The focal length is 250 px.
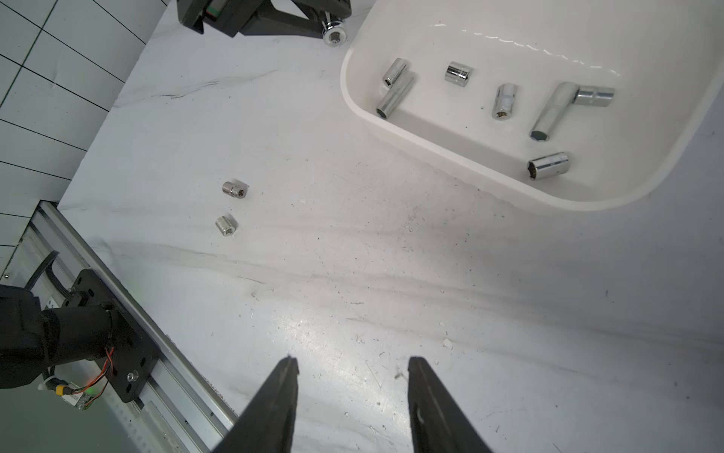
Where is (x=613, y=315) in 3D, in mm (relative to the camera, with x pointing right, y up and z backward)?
(204, -64, -198)

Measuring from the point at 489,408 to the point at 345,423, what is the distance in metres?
0.13

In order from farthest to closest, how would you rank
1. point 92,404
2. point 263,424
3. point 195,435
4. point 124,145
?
point 124,145 > point 92,404 > point 195,435 > point 263,424

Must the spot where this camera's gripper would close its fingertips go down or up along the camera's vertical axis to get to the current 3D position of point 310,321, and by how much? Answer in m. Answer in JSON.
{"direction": "down", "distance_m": 0.044}

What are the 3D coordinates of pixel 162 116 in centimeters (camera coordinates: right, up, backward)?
(-30.9, 16.6, -41.0)

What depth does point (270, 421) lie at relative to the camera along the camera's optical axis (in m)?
0.07

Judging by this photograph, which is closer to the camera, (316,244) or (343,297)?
(343,297)

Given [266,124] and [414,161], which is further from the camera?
[266,124]

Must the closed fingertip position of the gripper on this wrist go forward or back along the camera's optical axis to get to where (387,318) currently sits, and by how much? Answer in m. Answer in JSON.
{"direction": "forward", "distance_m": 0.154}

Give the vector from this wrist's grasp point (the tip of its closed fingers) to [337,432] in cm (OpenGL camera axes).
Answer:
(-1.6, -13.3, -14.8)

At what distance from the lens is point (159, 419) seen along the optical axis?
0.30 meters

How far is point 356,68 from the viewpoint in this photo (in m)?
0.25

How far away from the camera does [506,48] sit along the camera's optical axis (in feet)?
0.85

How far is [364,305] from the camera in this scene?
258mm

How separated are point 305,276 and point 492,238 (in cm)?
19.3

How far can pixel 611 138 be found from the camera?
21.7 centimetres

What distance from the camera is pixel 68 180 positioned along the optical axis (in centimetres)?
47.6

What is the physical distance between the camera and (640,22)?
211 millimetres

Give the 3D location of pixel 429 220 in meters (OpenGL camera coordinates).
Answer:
(0.076, 0.006, -0.254)

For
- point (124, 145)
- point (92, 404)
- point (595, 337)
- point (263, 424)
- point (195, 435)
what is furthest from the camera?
point (124, 145)

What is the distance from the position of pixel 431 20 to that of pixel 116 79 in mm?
557

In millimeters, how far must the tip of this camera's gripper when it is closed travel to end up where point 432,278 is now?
166

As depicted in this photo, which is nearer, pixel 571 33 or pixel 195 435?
pixel 571 33

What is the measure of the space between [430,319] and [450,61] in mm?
254

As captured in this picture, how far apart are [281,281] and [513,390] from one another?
0.786ft

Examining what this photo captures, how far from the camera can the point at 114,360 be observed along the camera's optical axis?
329mm

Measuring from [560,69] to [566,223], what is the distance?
0.452 ft
